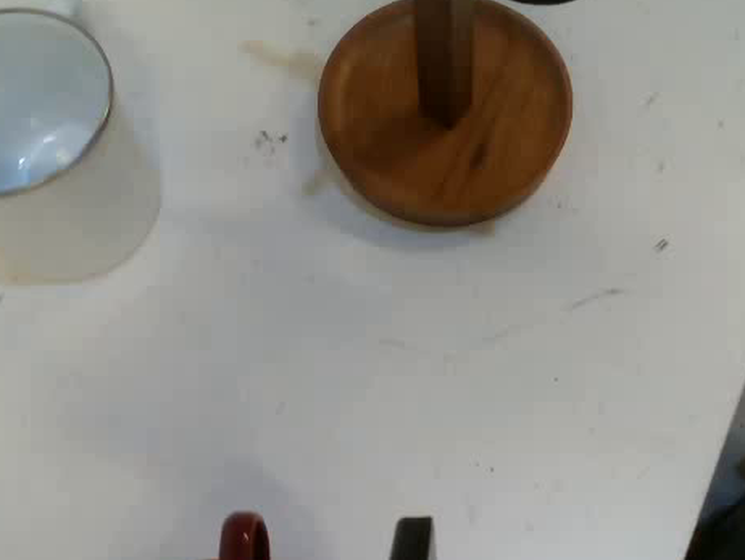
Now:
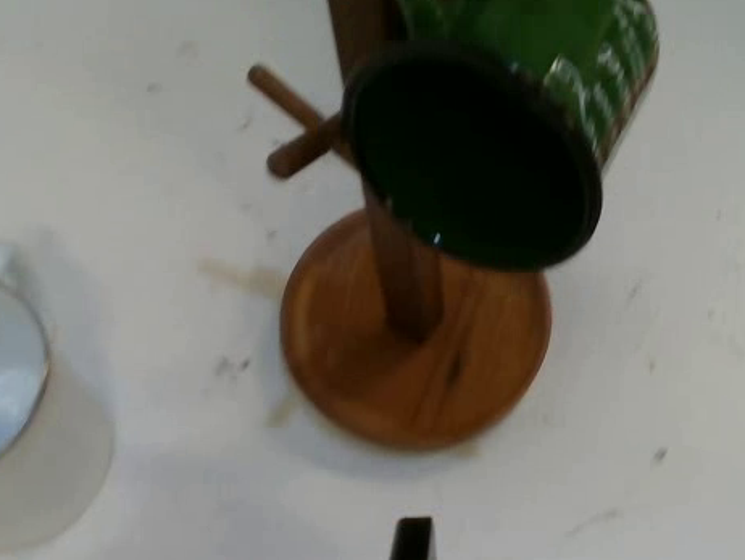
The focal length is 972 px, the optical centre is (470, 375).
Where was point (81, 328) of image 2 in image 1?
[132, 95]
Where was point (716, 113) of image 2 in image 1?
out of view
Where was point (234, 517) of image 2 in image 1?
[268, 271]
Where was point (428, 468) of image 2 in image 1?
[447, 243]
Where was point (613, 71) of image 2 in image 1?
out of view
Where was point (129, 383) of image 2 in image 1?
[176, 147]
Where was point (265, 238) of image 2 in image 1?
[306, 25]
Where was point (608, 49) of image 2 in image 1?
out of view
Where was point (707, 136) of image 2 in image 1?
out of view
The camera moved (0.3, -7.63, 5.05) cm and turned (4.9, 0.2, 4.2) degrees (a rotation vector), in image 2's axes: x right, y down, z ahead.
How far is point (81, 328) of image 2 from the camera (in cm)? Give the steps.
In image 1: (132, 95)
Lens distortion: small
Without the rotation = (132, 95) rotated by (-4.9, -0.2, -4.2) degrees = (119, 208)
Parallax in y = 208 - 328 = -120 px
Pixels from centre = 208 - 375 = -167 px
Depth = (focal length × move down - pixels from centre × move ahead) / parallax = (972 × (-7.63) - (-167) × 5.05) / (-120) = (-7416.36 - (-843.35)) / (-120) = -6573.01 / (-120) = 54.8 cm
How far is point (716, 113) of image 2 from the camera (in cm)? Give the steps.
In image 1: out of view, so can't triangulate
Estimated depth ≈ 60.5 cm
